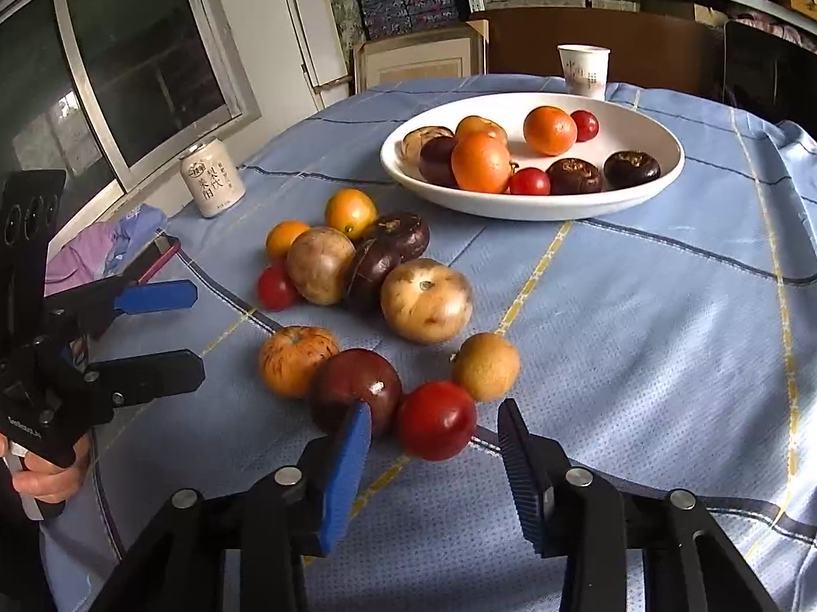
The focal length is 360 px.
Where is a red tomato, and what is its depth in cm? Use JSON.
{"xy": [436, 419], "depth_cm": 12.5}
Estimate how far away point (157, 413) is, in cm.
17.2
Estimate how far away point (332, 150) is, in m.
0.413
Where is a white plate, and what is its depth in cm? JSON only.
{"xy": [661, 181], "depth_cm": 18.0}
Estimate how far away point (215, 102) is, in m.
1.048
